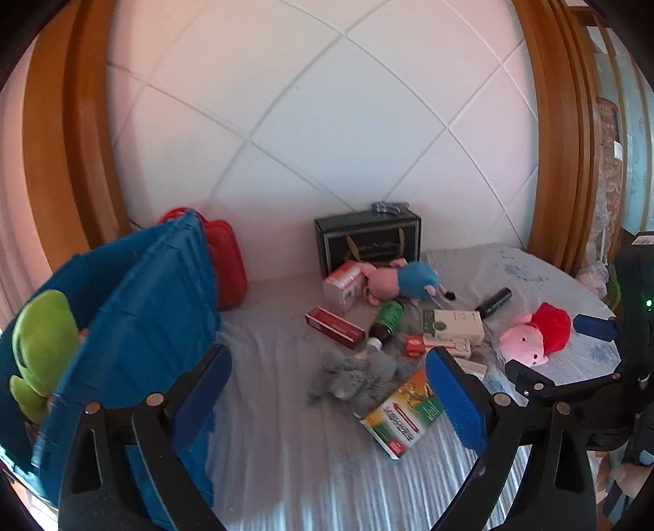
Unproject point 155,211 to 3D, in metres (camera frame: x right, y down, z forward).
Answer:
(-0.550, -0.210, 0.657)

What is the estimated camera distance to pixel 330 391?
0.41m

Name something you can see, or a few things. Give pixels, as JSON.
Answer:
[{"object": "green plush toy", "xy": [41, 347]}, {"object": "blue crate", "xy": [143, 327]}, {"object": "red dress", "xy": [553, 327]}]

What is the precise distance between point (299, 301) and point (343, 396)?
32.9cm

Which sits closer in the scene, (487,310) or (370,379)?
(370,379)

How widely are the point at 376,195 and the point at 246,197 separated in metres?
0.38

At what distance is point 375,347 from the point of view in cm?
45.1

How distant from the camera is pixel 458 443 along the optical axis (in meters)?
0.29

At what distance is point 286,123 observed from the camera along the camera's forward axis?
58.4cm

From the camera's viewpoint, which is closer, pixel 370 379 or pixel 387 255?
pixel 370 379

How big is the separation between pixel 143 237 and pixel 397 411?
631 millimetres

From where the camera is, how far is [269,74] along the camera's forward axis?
506 millimetres

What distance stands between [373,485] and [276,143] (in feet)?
2.52

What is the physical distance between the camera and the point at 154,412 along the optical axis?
2.44 inches

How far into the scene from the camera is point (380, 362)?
0.41 meters

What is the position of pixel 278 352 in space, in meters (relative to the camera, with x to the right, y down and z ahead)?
(-0.102, 0.161, 0.513)

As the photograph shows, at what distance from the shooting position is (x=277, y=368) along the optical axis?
0.48 m

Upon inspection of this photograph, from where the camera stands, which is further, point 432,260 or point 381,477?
point 432,260
